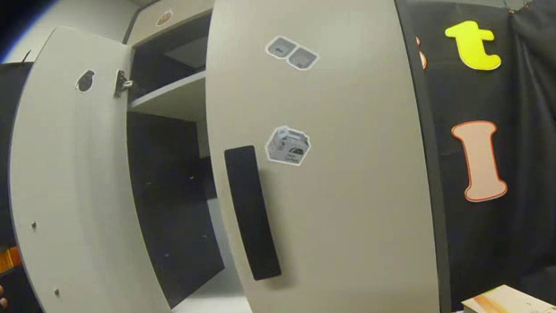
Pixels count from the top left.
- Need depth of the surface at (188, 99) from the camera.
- roughly 56.9 cm
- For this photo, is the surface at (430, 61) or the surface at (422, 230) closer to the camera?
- the surface at (422, 230)
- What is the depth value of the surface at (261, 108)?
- roughly 33.0 cm
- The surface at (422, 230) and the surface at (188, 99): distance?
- roughly 51.1 cm
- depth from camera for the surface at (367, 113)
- roughly 32.4 cm
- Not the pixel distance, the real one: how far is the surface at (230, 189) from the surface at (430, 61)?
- roughly 85.0 cm
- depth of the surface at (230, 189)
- roughly 31.7 cm
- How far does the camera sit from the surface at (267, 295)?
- roughly 30.8 cm
